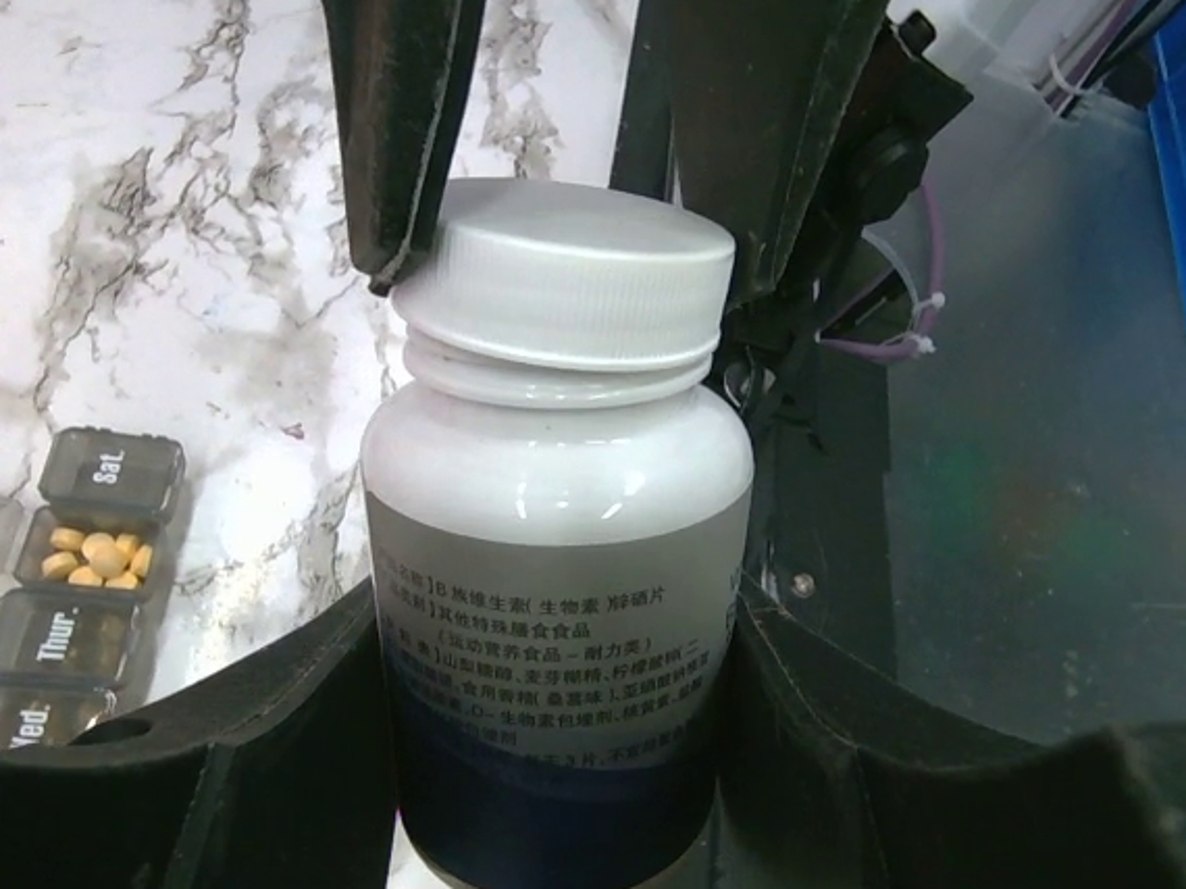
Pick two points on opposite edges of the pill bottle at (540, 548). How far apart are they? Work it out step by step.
Actual size ≈ 4.4 cm
Edge pixels: (371, 528), (737, 573)
Apparent size = √((737 - 371)² + (573 - 528)²) = 369 px
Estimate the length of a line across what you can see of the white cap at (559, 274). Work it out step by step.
Actual size ≈ 3.1 cm
Edge pixels: (433, 252), (722, 304)
Apparent size = √((722 - 433)² + (304 - 252)²) = 294 px
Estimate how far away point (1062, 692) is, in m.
0.38
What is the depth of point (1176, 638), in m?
0.41
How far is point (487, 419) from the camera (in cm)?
8.7
